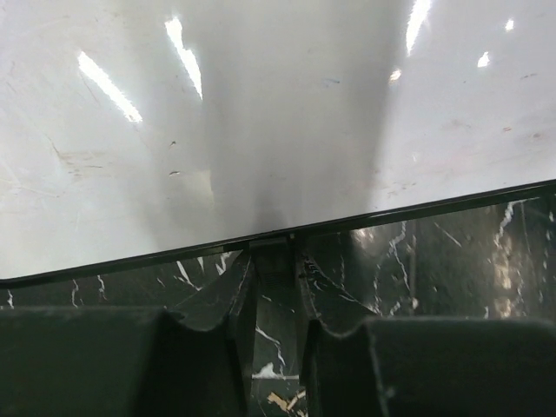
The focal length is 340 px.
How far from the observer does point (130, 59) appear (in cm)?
8.8

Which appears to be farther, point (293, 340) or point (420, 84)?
point (293, 340)

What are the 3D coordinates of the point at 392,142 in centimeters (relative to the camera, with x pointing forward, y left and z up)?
(10.7, -3.6, 2.2)

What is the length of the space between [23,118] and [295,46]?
0.267ft

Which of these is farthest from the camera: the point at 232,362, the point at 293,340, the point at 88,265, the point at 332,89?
the point at 293,340

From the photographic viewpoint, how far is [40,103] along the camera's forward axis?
0.10 meters

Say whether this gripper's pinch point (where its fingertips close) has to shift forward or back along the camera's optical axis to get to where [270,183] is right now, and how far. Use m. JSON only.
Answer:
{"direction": "back", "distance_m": 0.036}

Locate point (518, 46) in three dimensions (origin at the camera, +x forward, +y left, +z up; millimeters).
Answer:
(91, -65, 45)

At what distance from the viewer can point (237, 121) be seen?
0.10 metres

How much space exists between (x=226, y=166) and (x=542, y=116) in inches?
3.95

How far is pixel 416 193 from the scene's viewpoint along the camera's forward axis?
11.8 cm

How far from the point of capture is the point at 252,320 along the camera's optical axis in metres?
0.12

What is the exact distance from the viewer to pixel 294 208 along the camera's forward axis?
0.12 meters

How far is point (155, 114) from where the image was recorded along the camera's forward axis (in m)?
0.10

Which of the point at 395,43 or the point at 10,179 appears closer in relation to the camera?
the point at 395,43

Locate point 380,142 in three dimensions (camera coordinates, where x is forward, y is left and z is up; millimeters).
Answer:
(106, -32, 22)

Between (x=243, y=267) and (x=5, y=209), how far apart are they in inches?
3.47

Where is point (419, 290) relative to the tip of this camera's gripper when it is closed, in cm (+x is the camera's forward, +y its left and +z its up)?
(0.1, -6.4, -1.6)

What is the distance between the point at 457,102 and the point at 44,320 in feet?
0.36

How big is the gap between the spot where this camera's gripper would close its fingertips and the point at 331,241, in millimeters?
26

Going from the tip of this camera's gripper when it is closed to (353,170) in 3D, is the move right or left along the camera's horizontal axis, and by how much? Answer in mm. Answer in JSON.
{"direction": "right", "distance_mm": 26}

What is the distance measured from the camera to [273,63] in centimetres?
8.9

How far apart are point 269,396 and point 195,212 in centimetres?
11.6

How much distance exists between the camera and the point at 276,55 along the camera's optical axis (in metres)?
0.09

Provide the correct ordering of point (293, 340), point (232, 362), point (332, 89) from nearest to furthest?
1. point (232, 362)
2. point (332, 89)
3. point (293, 340)

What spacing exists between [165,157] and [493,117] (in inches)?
4.08

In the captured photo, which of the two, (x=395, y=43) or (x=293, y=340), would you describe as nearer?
(x=395, y=43)
